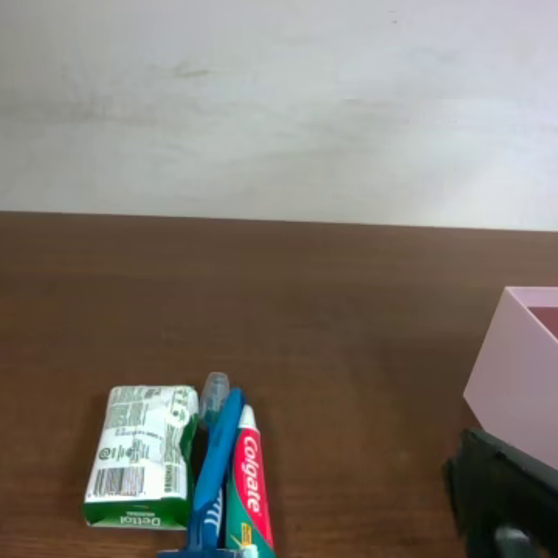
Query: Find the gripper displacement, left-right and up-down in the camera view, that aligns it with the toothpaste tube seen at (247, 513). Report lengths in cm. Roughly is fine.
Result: Right 2 cm / down 14 cm.
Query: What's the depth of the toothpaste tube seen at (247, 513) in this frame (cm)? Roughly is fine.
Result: Around 25 cm.
